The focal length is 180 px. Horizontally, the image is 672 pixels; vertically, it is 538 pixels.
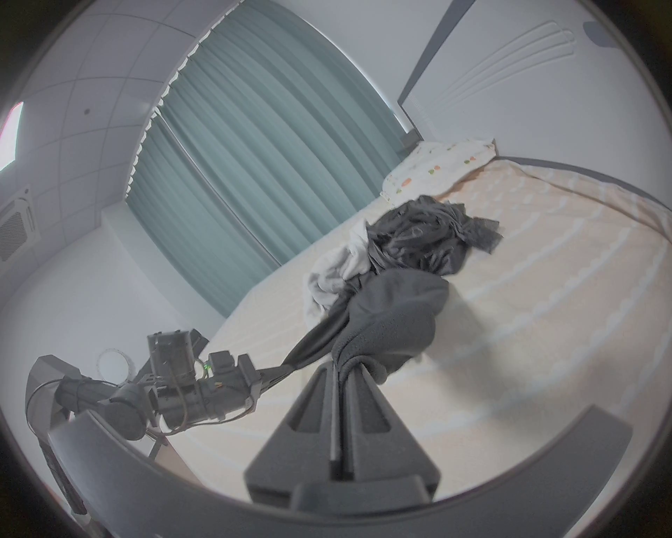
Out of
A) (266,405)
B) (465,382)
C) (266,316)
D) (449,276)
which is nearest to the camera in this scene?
(465,382)

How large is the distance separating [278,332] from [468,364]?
0.554 m

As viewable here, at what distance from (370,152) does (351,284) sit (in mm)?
1375

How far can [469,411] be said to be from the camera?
0.427ft

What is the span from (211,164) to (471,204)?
213.3cm

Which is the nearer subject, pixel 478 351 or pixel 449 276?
pixel 478 351

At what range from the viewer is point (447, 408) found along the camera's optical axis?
0.486ft

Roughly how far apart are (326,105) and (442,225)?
1.523 m

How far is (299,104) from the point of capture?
1157 millimetres

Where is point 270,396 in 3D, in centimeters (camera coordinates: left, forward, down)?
(14.6, 34.5, 28.7)

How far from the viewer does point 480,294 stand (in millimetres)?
223

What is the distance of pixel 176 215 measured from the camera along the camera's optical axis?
1.794m

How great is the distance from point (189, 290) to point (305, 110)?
111.73 inches

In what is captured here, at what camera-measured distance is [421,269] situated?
32.0cm

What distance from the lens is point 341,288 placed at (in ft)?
1.386

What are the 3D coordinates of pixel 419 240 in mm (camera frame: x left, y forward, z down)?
(-152, 306, -50)

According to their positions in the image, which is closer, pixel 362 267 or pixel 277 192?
pixel 362 267

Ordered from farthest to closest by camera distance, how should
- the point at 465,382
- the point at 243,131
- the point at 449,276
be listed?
1. the point at 243,131
2. the point at 449,276
3. the point at 465,382

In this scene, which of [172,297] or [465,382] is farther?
[172,297]

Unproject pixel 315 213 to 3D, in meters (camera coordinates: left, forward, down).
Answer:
(0.186, 1.640, -0.515)

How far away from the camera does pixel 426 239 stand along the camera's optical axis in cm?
30.2

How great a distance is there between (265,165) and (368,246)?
1.538m

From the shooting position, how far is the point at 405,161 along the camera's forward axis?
3.009 ft
